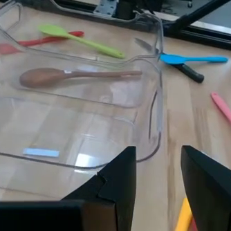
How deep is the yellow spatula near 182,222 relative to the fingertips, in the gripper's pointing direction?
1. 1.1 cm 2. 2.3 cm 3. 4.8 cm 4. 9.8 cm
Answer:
4. 9.8 cm
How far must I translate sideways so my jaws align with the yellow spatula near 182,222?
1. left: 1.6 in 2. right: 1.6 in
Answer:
2. right: 1.6 in
